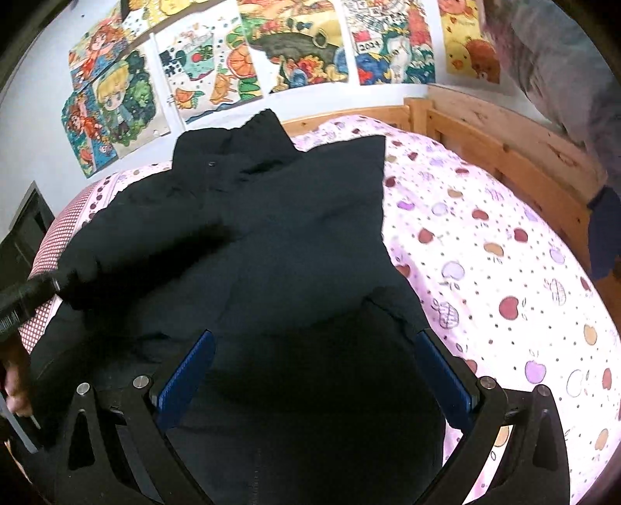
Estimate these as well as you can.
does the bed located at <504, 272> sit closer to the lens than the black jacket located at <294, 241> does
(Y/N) Y
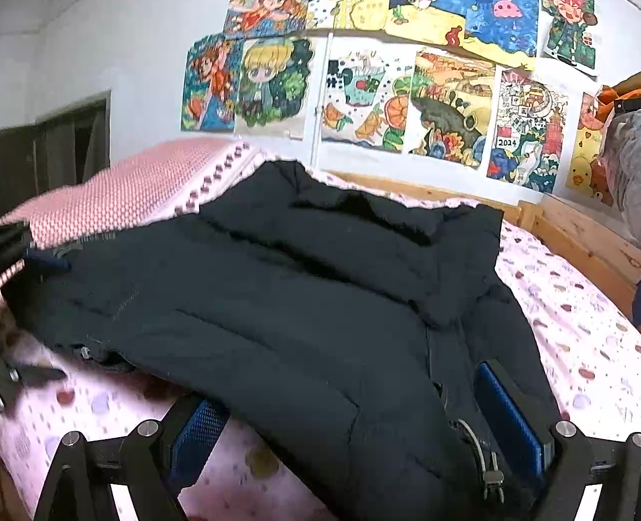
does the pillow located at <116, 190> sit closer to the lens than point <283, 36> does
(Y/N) Y
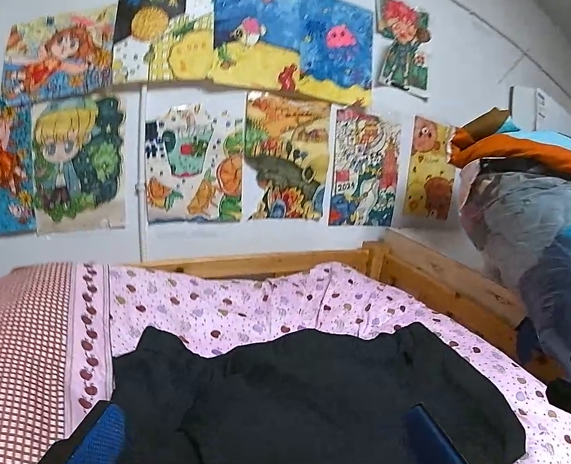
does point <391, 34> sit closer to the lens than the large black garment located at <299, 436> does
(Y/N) N
